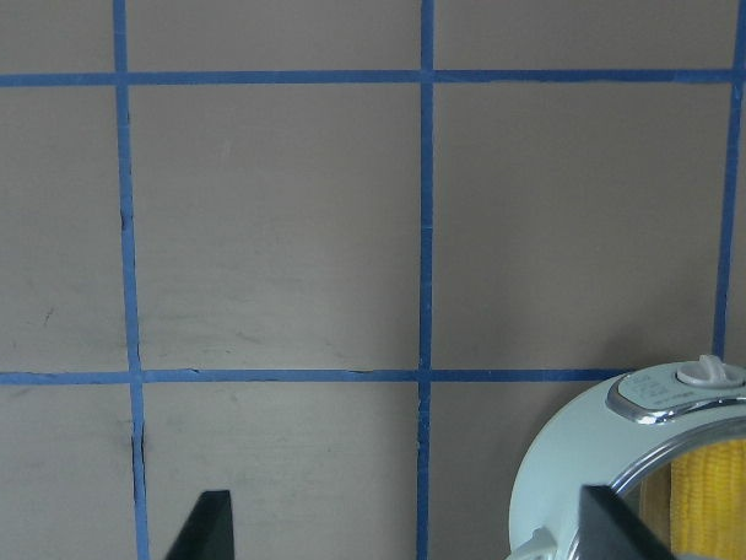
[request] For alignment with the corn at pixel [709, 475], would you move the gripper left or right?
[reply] right
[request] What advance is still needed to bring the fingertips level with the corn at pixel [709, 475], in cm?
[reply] 21.1
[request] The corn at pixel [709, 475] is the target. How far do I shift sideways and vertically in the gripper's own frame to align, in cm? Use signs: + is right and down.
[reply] 22.5, 8.6
